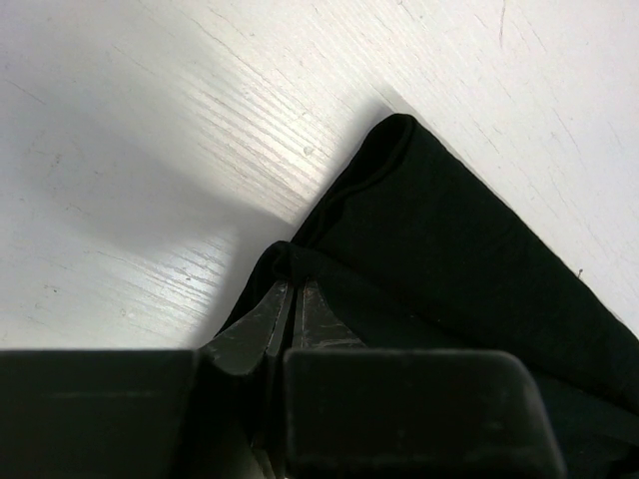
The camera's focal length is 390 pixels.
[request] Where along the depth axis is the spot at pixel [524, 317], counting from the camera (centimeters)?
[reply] Its depth is about 25.2 centimeters.
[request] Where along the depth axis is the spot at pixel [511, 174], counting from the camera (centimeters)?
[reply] Its depth is about 20.7 centimeters.
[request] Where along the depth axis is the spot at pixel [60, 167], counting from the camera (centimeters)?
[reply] Its depth is about 13.6 centimeters.
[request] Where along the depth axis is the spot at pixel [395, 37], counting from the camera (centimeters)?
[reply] Its depth is about 15.9 centimeters.
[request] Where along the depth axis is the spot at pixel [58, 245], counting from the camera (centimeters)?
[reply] Its depth is about 14.6 centimeters.
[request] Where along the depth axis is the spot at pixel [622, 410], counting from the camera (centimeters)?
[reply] Its depth is about 32.9 centimeters.
